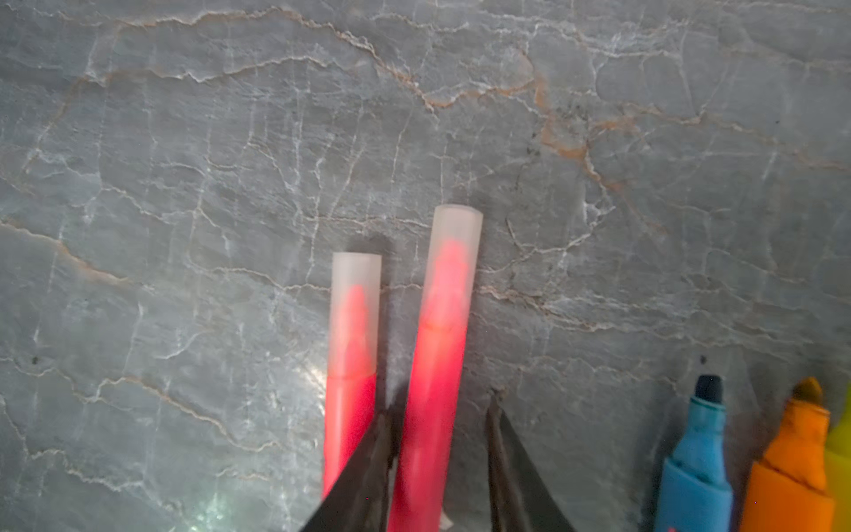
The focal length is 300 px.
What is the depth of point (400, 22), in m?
0.11
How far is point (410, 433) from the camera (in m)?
0.09
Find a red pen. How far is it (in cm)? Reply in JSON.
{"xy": [456, 228], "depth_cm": 9.0}
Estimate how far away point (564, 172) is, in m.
0.10
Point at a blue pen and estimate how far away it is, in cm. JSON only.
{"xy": [696, 494], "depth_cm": 8.1}
